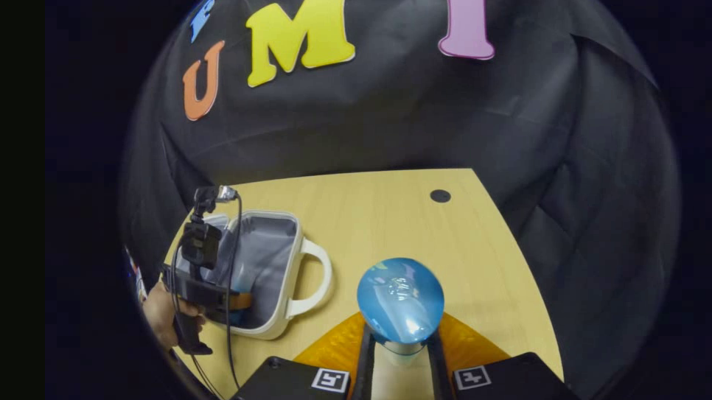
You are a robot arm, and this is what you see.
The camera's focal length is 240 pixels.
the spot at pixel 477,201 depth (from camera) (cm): 59.9
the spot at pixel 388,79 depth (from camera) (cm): 54.6
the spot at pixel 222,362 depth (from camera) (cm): 29.9
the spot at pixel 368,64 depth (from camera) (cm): 52.0
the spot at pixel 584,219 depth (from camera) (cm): 63.8
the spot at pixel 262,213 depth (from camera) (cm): 49.2
